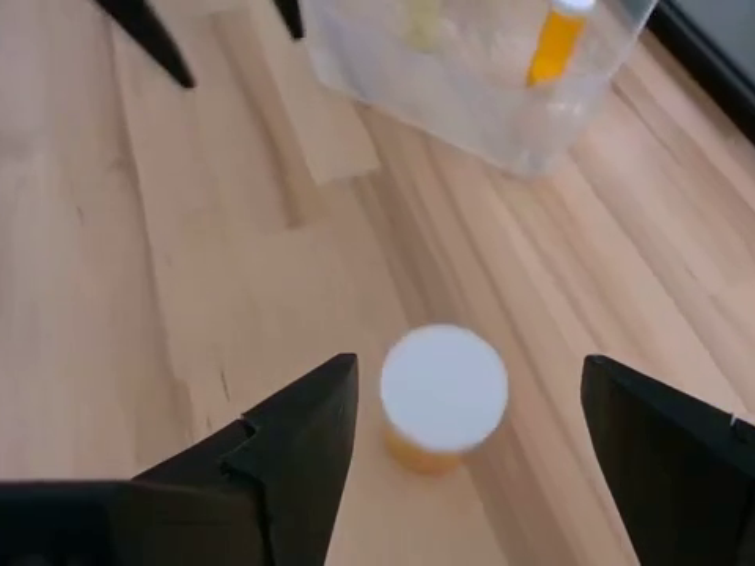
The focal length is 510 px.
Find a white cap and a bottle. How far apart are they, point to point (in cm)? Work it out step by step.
White cap: pixel (444, 385), depth ≈ 17.7 cm
Bottle: pixel (563, 49), depth ≈ 32.4 cm
Difference in the image plane ≈ 20.3 cm
Depth difference = 32.4 - 17.7 = 14.7 cm
Distance = √(difference in the image plane² + depth difference²) = √(20.3² + 14.7²) = 25.1 cm
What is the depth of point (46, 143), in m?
0.29
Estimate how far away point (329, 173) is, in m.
0.30
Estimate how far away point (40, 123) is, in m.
0.30
